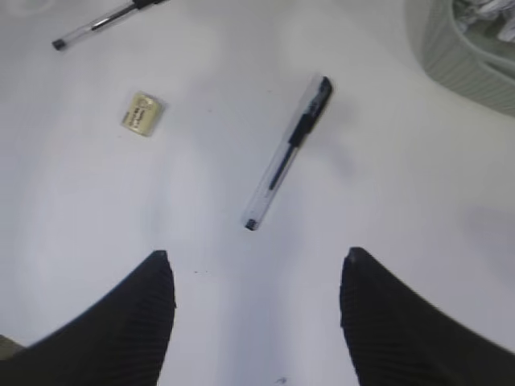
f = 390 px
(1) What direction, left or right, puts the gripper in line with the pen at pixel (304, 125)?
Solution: Right
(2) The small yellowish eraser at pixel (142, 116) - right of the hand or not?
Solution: No
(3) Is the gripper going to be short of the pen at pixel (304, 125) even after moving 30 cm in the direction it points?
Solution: No
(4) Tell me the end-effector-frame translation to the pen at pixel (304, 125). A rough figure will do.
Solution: 2 in to the right; 1 in down; 9 in forward
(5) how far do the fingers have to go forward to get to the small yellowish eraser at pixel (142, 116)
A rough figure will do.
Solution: 9 in
